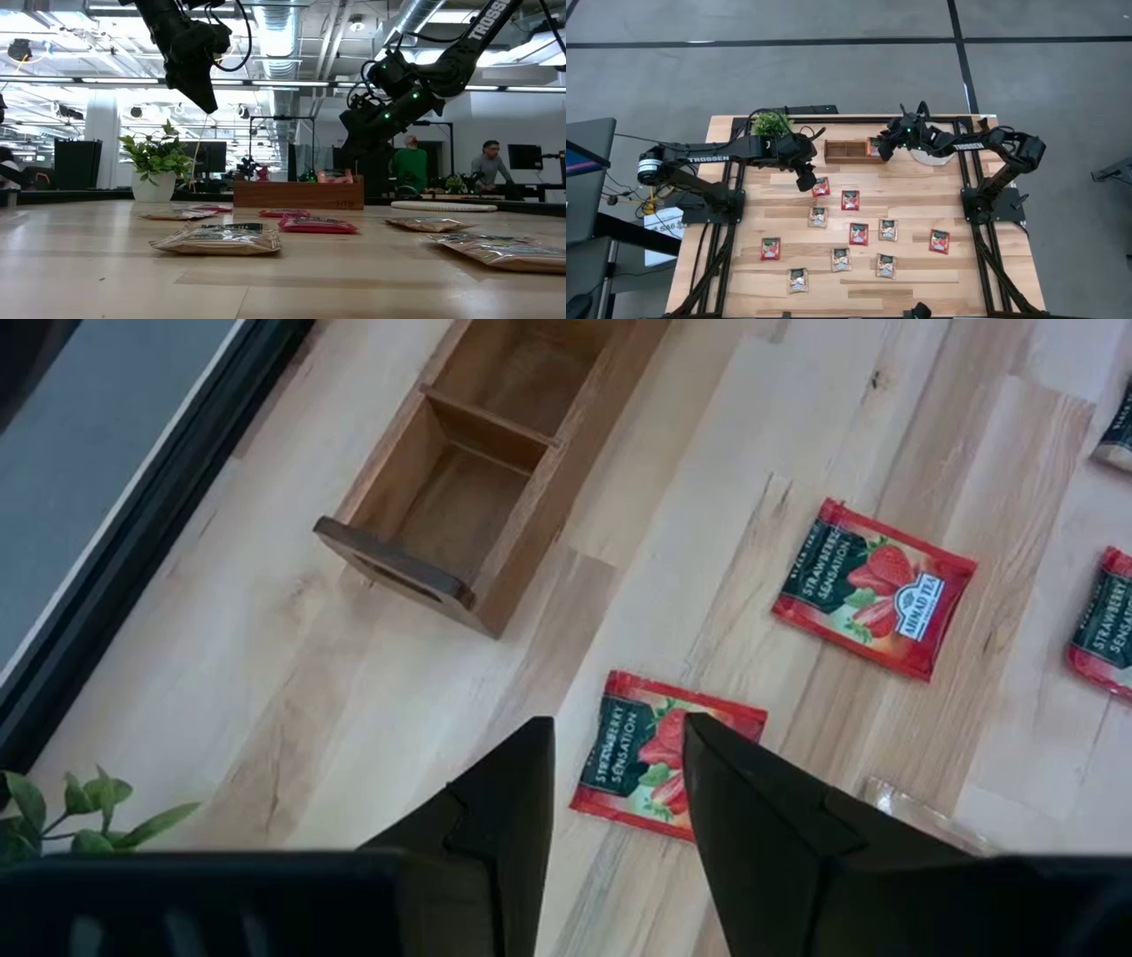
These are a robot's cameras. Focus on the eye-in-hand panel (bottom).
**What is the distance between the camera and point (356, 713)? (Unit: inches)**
10.9 inches.

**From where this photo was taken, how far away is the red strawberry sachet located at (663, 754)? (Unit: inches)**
10.1 inches.

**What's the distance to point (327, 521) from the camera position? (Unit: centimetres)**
23.0 centimetres.

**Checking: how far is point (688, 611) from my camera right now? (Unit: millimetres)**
275 millimetres.

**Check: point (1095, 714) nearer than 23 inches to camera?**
Yes.

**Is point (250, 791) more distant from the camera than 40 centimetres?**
No.

